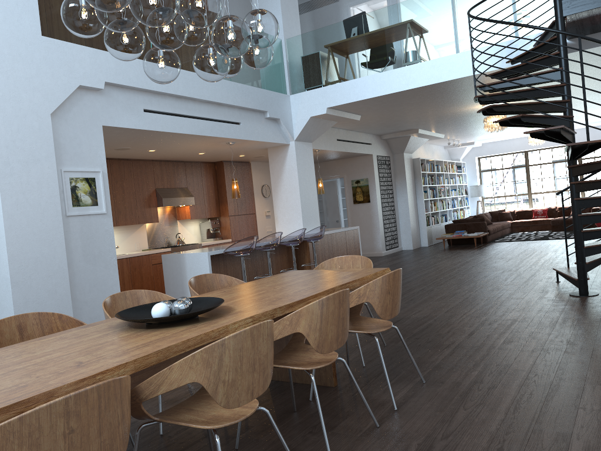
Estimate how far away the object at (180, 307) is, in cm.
283.7
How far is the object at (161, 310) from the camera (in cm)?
281.1
